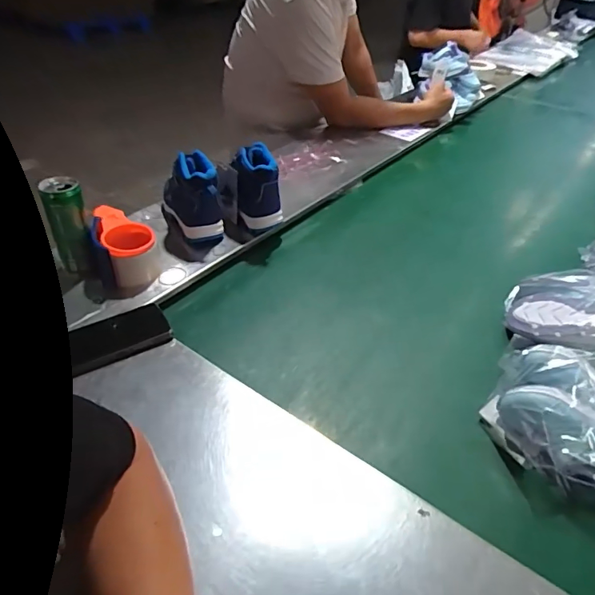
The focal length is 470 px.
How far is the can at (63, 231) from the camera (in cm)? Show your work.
Opposite edges: (55, 176), (87, 276)
Actual size parallel to the image plane ~ 16.3 cm
Apparent size = sqrt((87 - 55)**2 + (276 - 176)**2) = 105 px
Distance = focal length * actual size / apparent size = 470 * 16.3 / 105 = 73.0 cm
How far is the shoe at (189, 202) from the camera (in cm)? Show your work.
Opposite edges: (185, 153), (197, 244)
Actual size parallel to the image plane ~ 16.8 cm
Apparent size = sqrt((197 - 185)**2 + (244 - 153)**2) = 92 px
Distance = focal length * actual size / apparent size = 470 * 16.8 / 92 = 85.8 cm
